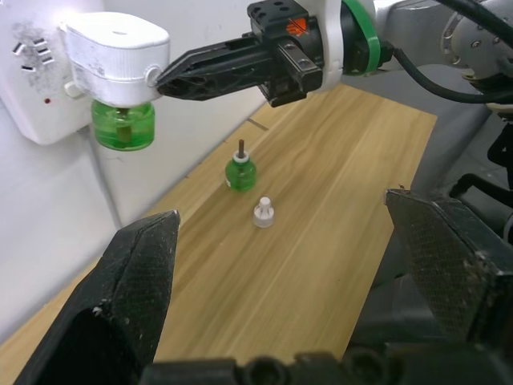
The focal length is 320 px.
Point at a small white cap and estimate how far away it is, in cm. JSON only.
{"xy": [264, 212], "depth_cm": 38.7}
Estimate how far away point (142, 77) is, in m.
0.19
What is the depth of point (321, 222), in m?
0.40
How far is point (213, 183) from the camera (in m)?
0.43
